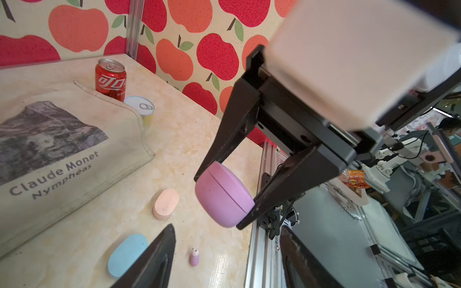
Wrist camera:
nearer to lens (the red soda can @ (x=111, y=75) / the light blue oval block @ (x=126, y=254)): the light blue oval block
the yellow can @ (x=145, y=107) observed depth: 43.9 cm
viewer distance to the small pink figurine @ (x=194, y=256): 30.4 cm
